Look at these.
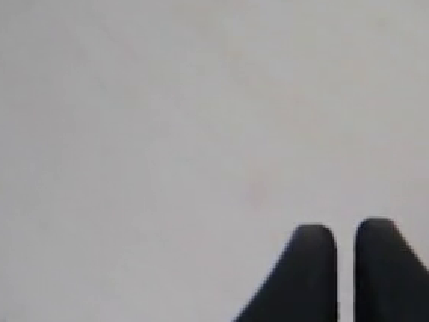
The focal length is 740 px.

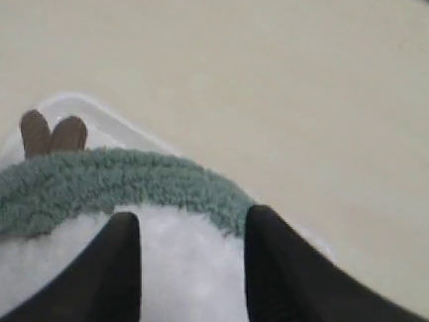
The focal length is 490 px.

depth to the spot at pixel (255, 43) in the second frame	0.419 meters
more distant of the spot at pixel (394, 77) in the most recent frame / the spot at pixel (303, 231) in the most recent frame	the spot at pixel (394, 77) in the most recent frame
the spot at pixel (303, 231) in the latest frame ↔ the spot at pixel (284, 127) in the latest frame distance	0.084 meters
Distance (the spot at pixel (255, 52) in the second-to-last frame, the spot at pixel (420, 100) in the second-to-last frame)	0.110 meters
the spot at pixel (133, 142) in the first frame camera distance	0.449 meters
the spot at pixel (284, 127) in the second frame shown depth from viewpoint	0.404 meters
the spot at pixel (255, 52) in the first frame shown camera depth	0.478 meters
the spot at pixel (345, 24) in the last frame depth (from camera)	0.452 meters
